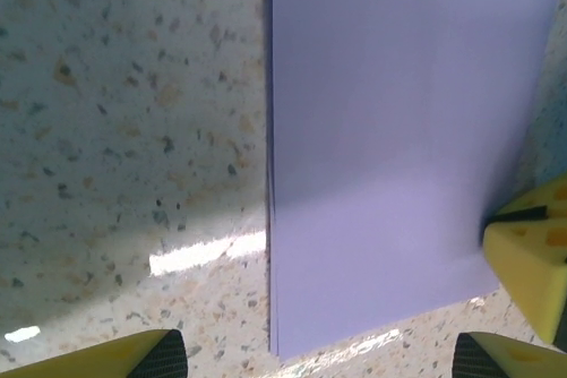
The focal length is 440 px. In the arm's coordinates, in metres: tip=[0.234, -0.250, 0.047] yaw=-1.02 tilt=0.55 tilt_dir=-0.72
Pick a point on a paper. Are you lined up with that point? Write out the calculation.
Paper: at (411, 24)
Where the gripper would land: (251, 275)
Error right in the picture ~ 0.051 m
Error up in the picture ~ 0.067 m
Picture right, in the arm's axes = (cos(yaw), sin(yaw)) = (cos(-1.02), sin(-1.02)) = (0.523, -0.852)
Picture up, in the arm's axes = (-sin(yaw), cos(yaw)) = (0.852, 0.523)
Move = error right * picture right + error up * picture up = 0.051 * (0.523, -0.852) + 0.067 * (0.852, 0.523) = (0.084, -0.008) m
Target = tip + move = (0.234, -0.250) + (0.084, -0.008) = (0.318, -0.258) m
Length of the move = sqrt(0.084**2 + (-0.008)**2) = 0.084 m
Lined up (within 0.02 m)? 0.084 >= 0.02, so no
